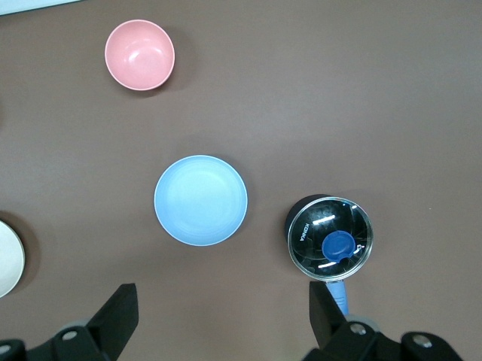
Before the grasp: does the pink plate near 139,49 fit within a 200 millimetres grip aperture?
Yes
